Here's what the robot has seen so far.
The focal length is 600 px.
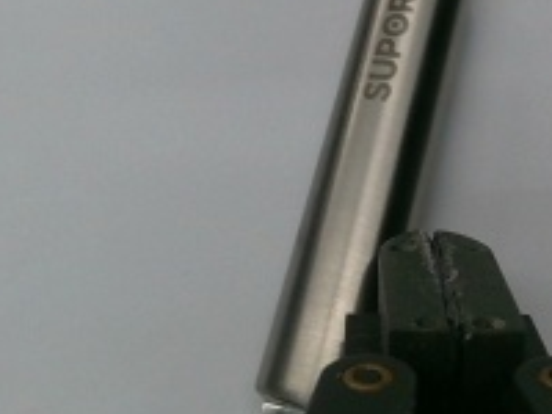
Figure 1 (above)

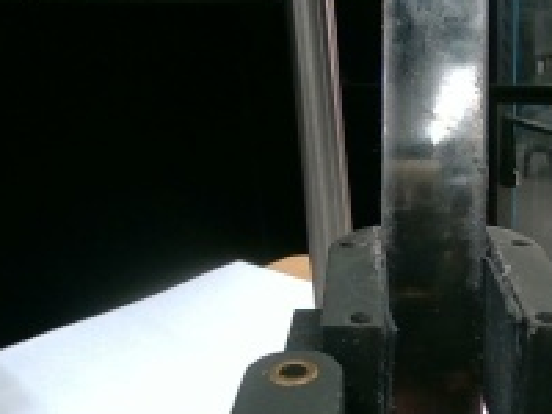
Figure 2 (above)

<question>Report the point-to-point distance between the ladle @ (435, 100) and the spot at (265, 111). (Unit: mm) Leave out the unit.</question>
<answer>1300</answer>
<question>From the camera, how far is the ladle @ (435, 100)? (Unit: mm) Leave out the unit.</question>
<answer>90</answer>
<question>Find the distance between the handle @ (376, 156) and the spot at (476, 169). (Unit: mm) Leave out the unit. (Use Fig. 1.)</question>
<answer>24</answer>
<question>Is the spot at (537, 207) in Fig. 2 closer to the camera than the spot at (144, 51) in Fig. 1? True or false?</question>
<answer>false</answer>
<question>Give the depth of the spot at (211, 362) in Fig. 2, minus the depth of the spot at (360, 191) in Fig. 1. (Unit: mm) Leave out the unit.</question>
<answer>368</answer>
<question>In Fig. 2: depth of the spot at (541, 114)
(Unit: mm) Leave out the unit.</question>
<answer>1770</answer>
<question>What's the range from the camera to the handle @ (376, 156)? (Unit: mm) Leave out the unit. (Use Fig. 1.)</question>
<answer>112</answer>
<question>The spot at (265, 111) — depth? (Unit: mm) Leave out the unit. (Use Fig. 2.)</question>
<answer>1375</answer>
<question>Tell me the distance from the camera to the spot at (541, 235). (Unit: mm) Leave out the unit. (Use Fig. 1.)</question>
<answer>111</answer>
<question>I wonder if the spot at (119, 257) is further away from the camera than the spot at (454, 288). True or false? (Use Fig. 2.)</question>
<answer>true</answer>
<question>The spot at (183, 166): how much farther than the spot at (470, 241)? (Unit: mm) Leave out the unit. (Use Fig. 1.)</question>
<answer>48</answer>
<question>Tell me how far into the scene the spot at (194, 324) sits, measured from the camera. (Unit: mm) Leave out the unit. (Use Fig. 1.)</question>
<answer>127</answer>
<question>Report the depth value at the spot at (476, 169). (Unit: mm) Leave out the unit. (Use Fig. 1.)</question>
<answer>120</answer>
